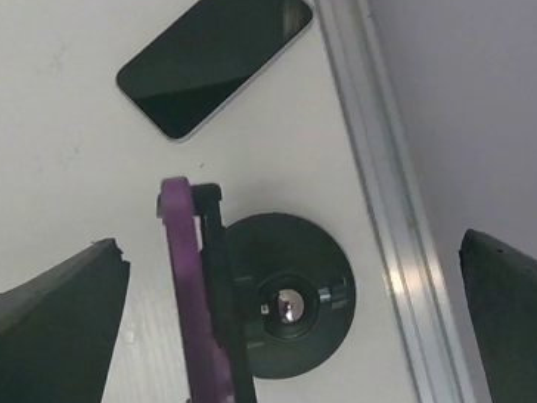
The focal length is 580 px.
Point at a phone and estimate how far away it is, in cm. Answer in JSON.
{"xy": [226, 39], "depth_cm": 42.2}
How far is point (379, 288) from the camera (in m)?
0.408
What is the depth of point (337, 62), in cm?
43.8
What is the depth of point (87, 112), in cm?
41.2
